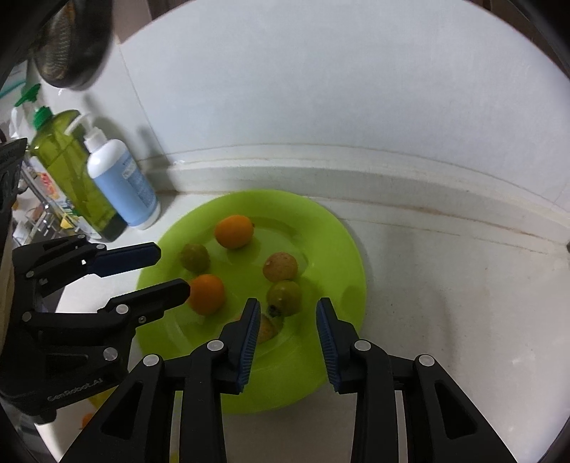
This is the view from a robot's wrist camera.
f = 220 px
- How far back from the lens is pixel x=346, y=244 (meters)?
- It's about 0.19 metres away.
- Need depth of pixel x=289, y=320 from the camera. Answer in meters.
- Somewhere near 0.17 metres.
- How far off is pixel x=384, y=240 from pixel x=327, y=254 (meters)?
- They're about 0.07 metres apart.
